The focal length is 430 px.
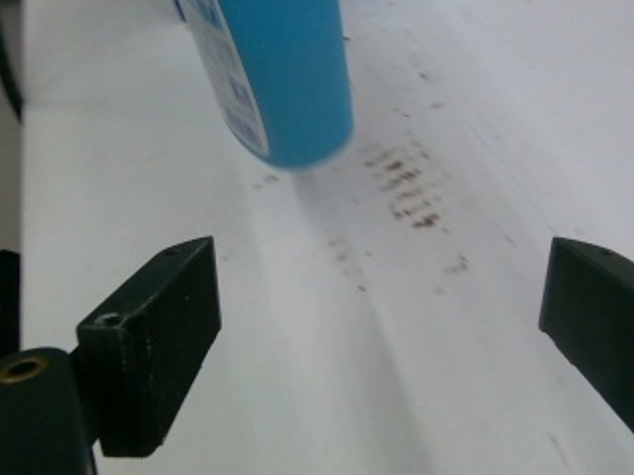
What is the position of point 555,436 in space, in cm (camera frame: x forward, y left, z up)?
(18.5, -10.7, -8.9)

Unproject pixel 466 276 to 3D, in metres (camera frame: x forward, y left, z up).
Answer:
(0.229, -0.081, -0.021)

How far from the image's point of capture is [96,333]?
0.217ft

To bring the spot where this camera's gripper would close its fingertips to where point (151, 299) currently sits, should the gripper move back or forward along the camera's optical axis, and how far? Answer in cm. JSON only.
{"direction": "back", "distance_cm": 3.9}

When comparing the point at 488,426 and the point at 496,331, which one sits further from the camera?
the point at 496,331

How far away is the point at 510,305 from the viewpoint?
218 mm

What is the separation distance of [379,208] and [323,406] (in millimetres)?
116

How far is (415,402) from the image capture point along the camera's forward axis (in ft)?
0.661

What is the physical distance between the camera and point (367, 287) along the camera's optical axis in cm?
23.4

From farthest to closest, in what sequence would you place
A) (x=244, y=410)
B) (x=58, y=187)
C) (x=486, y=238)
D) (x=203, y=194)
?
(x=58, y=187) > (x=203, y=194) > (x=486, y=238) > (x=244, y=410)

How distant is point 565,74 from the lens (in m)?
0.293

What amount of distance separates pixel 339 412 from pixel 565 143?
213 millimetres

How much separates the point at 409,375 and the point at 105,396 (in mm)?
165

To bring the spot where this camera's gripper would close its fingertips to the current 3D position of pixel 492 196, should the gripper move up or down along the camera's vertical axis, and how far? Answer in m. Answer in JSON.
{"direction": "up", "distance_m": 0.031}

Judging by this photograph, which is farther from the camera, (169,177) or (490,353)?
(169,177)

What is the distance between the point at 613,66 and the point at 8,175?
142.3cm

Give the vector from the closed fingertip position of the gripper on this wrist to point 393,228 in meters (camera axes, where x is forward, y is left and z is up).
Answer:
(0.138, -0.030, 0.012)

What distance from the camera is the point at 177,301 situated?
0.262 ft

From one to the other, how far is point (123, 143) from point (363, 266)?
199 mm

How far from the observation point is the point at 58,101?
0.349 meters

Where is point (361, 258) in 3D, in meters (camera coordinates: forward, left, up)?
(0.243, -0.026, -0.012)

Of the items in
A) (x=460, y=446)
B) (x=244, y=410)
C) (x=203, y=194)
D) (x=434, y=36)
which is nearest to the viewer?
(x=460, y=446)

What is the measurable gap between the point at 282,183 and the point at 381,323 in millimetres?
112

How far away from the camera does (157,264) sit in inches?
3.37

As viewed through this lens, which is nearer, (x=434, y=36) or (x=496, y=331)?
(x=496, y=331)

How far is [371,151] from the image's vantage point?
28.1 centimetres

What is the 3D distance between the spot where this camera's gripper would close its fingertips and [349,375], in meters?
0.118
